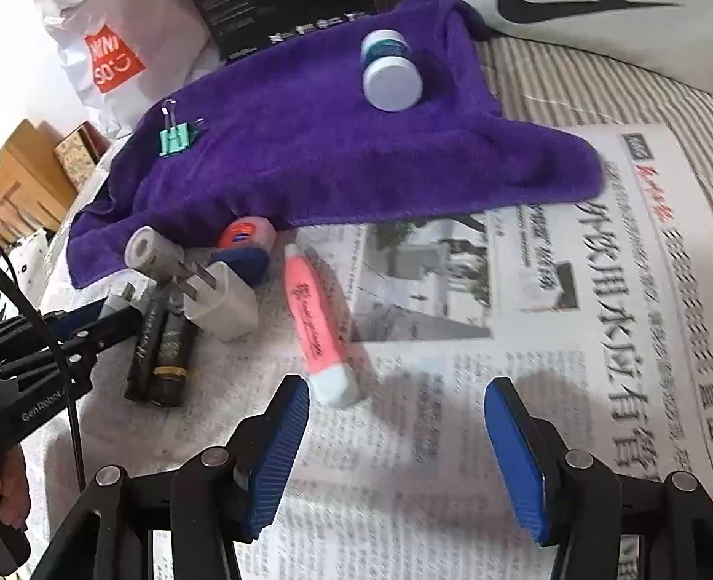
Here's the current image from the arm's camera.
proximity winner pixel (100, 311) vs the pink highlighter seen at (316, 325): the pink highlighter seen at (316, 325)
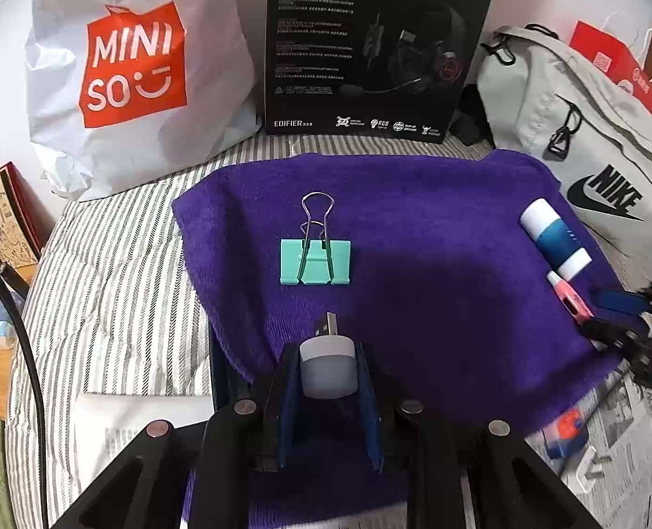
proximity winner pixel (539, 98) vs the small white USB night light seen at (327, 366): the small white USB night light seen at (327, 366)
